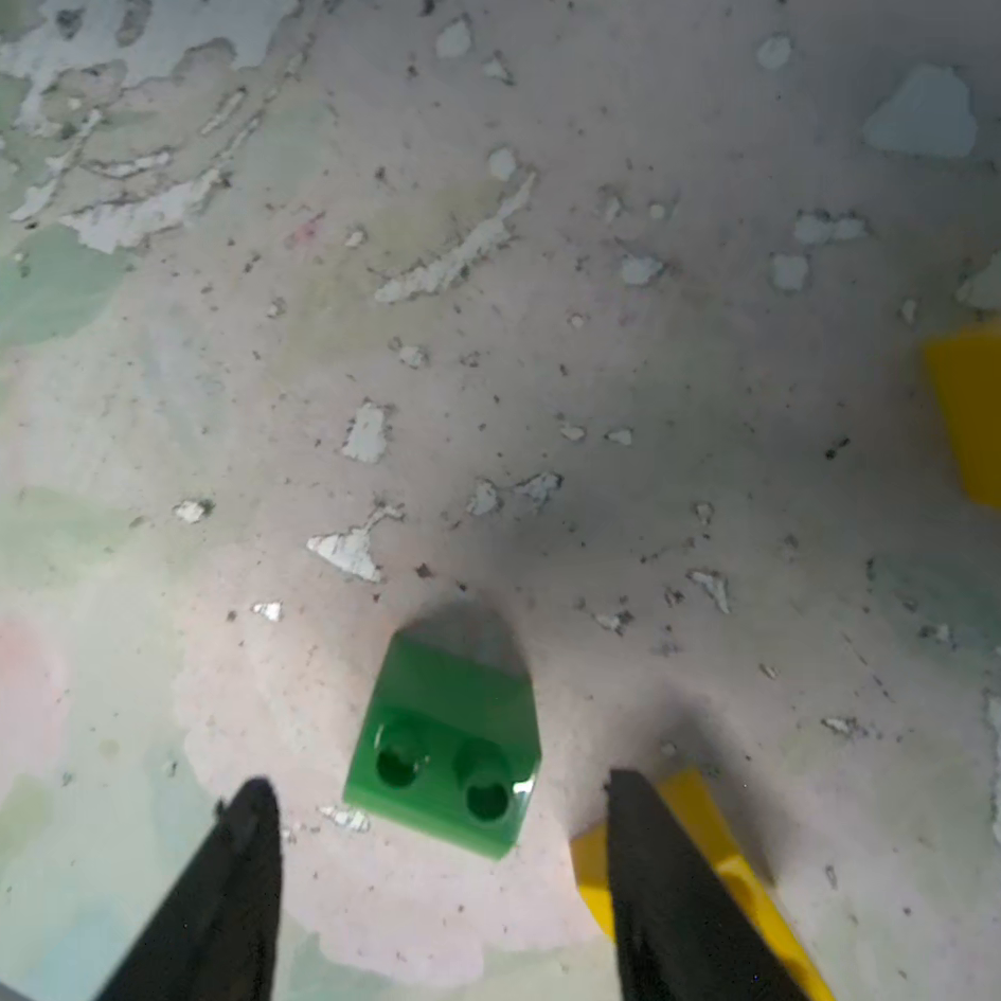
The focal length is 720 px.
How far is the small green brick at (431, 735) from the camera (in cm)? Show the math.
Real span ~ 3.1 cm
Opposite edges: (366, 710), (536, 775)
Span in the image = sqrt((536 - 366)**2 + (775 - 710)**2) = 182 px
Distance = focal length * real span / span in the image = 720 * 3.1 / 182 = 12.3 cm
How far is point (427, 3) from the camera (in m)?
0.149
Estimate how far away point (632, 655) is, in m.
0.150
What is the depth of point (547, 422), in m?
0.150
